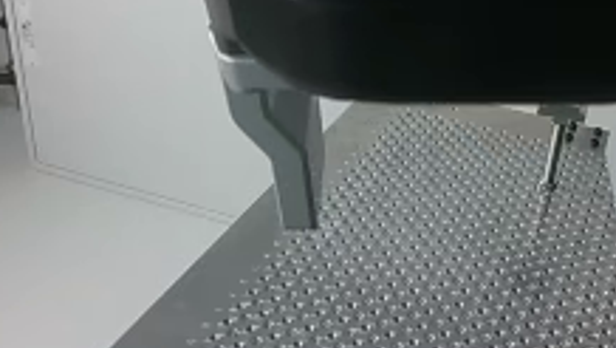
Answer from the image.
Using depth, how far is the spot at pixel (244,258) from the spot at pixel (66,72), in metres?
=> 1.296 m
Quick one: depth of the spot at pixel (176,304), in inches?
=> 27.5 in
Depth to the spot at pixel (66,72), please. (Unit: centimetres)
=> 192.5 cm
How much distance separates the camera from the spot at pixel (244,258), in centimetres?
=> 75.0 cm
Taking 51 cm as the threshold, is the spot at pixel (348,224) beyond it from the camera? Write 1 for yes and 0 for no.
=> 1
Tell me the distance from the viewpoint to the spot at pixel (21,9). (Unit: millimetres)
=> 1893 mm
